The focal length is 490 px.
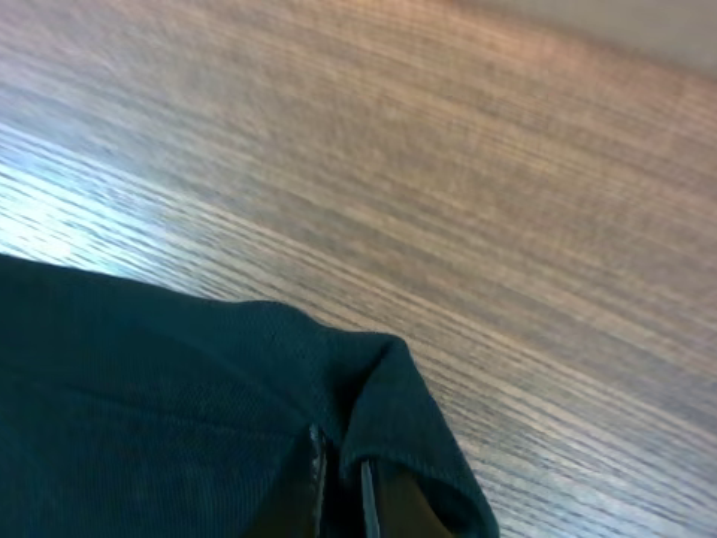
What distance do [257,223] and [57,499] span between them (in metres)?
0.095

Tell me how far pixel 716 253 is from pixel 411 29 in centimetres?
12.4

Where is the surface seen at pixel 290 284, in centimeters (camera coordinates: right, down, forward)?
(-2.1, 0.5, 14.9)

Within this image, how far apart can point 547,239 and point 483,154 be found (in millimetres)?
34

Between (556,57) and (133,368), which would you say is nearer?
(133,368)

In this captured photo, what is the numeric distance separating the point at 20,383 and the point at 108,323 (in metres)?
0.030

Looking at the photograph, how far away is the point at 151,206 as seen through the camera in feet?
0.503

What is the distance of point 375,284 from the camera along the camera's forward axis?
149mm

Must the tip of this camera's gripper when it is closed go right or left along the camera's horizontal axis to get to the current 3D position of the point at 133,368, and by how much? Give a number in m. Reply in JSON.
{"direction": "left", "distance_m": 0.064}

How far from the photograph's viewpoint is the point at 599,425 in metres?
0.141

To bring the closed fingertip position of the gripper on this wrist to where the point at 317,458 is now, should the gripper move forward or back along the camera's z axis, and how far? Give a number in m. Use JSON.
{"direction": "back", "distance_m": 0.019}

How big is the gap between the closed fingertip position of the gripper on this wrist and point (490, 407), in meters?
0.062

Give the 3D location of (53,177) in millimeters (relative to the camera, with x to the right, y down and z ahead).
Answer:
(-99, -30, 155)

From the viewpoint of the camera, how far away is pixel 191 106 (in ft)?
0.528

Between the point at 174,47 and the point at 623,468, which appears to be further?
the point at 174,47

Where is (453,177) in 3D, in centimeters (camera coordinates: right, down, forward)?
(3.1, -3.0, 15.7)

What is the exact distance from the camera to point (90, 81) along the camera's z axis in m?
0.162

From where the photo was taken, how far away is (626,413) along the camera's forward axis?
5.59 inches

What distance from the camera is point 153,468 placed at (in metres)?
0.133

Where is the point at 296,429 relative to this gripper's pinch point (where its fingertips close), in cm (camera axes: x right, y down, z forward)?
(-1.6, 1.0, 3.8)

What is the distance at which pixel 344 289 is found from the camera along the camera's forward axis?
14.8cm

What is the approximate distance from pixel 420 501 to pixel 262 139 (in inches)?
4.98

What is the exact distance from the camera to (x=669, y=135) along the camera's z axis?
16.2 cm

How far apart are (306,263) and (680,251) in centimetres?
11.8
